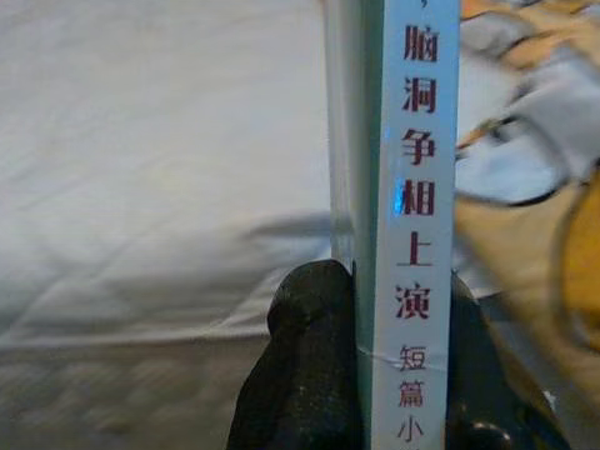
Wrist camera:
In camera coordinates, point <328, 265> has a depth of 8.6 cm.
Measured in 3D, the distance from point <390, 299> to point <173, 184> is 48.4 cm.
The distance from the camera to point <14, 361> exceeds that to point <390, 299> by 44.2 cm.
